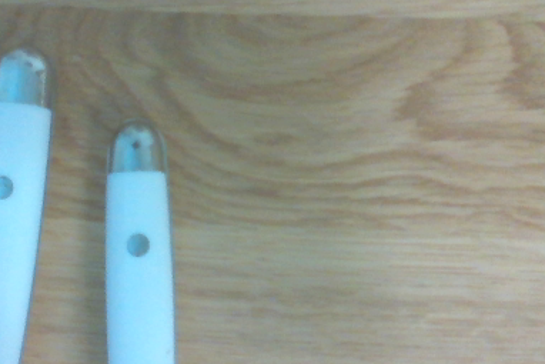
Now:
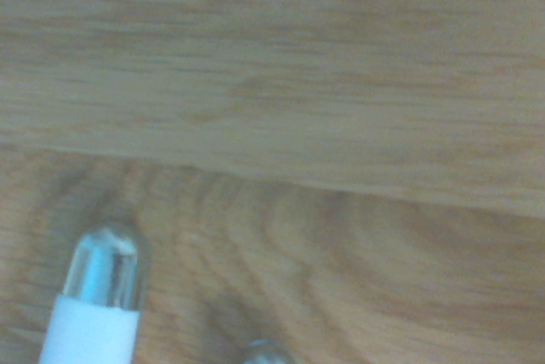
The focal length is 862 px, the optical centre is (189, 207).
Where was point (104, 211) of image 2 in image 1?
[5, 46]
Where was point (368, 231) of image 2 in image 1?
[202, 39]
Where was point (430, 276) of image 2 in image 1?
[249, 66]
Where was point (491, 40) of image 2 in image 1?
out of view
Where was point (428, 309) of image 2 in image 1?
[250, 90]
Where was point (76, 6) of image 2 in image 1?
out of view
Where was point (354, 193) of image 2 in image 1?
[189, 13]
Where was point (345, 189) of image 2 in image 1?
[182, 10]
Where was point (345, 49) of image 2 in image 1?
out of view
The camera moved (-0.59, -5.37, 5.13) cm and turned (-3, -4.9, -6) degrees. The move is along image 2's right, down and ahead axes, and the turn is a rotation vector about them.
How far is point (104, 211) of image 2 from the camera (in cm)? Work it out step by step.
Same point in image 1: (5, 46)
Lens distortion: small
With the camera's turn undone = (5, 46) rotated by (3, 4.9, 6) degrees = (99, -13)
Parallax in y = -13 - 211 = -224 px
Pixels from centre = -13 - 207 = -220 px
Depth = (focal length × move down - pixels from centre × move ahead) / parallax = (862 × (-5.37) - (-220) × 5.13) / (-224) = (-4628.94 - (-1128.6)) / (-224) = -3500.34 / (-224) = 15.6 cm
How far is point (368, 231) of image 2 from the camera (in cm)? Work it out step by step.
Same point in image 1: (202, 39)
Lens distortion: small
With the camera's turn undone = (202, 39) rotated by (3, 4.9, 6) degrees = (297, -3)
Parallax in y = -3 - 231 = -234 px
Pixels from centre = -3 - 207 = -210 px
Depth = (focal length × move down - pixels from centre × move ahead) / parallax = (862 × (-5.37) - (-210) × 5.13) / (-234) = (-4628.94 - (-1077.3)) / (-234) = -3551.64 / (-234) = 15.2 cm
